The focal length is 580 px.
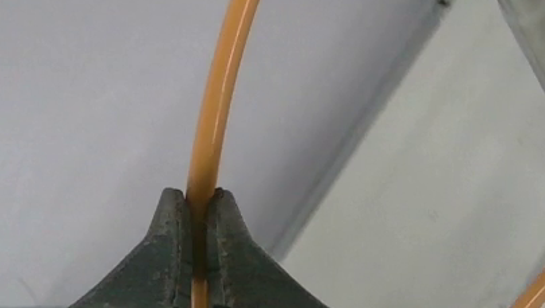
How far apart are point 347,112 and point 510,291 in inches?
13.41

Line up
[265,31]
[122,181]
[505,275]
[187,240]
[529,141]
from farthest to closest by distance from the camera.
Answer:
[265,31], [122,181], [529,141], [505,275], [187,240]

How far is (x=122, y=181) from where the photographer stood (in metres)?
0.636

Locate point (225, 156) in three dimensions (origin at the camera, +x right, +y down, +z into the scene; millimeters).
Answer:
(-59, 3, 708)

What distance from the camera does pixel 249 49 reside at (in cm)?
68.2

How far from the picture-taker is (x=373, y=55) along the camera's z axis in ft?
2.621

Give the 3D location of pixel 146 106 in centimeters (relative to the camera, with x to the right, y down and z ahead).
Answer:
(-14.0, -5.2, 62.8)

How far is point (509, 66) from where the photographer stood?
648mm

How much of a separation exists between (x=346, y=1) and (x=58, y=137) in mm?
396

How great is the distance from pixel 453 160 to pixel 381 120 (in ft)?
0.387

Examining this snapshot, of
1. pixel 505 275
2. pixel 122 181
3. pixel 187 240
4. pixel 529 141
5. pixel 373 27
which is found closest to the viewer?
pixel 187 240

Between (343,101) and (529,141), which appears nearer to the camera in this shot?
(529,141)

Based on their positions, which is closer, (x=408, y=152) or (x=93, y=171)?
(x=93, y=171)

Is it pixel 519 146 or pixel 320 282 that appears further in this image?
pixel 320 282

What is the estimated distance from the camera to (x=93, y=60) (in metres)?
0.578

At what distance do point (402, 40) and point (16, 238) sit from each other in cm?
56.2

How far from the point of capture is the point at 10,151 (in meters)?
0.554

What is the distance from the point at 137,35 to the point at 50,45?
0.093 meters

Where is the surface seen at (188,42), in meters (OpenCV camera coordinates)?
(-0.094, -0.124, 0.635)

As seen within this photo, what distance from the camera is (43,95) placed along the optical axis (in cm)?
55.8

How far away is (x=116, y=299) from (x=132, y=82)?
1.816ft

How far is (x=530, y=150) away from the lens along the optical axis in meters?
0.584

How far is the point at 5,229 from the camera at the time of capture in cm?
57.4
